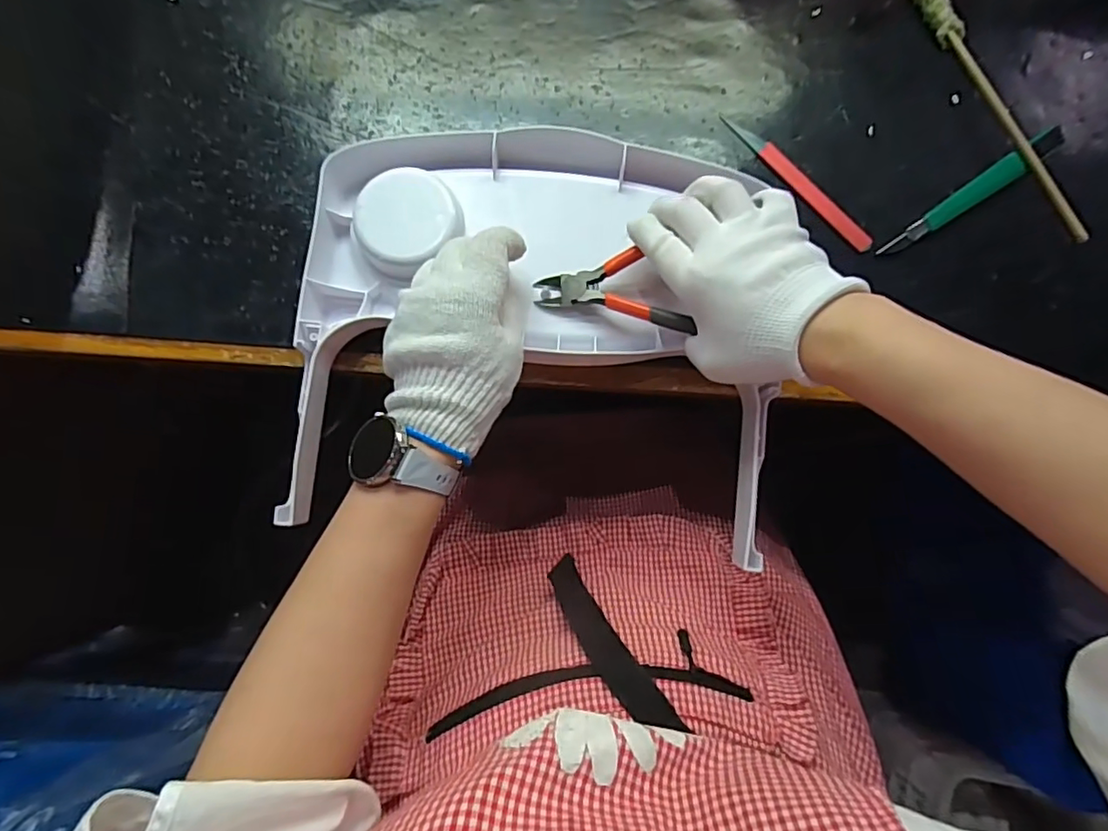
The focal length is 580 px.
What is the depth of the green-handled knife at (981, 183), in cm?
42.9
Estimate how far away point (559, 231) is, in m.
0.39
